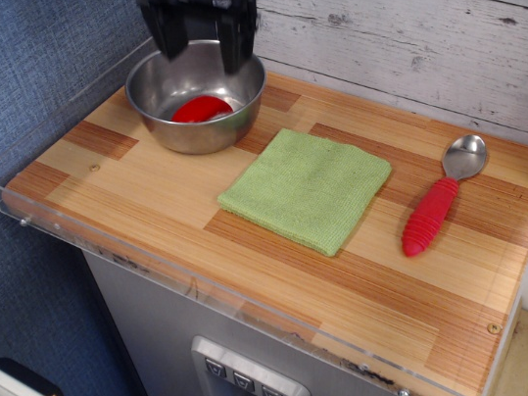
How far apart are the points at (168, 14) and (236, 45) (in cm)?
6.5
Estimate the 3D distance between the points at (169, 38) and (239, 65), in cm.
5.8
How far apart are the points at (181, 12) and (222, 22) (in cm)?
4.3
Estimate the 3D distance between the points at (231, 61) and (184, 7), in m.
0.050
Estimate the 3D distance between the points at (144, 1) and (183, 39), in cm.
5.0
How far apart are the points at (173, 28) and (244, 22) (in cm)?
7.3
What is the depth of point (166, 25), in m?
0.442
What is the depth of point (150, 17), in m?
0.432
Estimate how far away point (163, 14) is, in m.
0.435
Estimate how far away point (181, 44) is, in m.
0.467
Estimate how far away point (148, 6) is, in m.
0.425
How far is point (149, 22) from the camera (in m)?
0.436
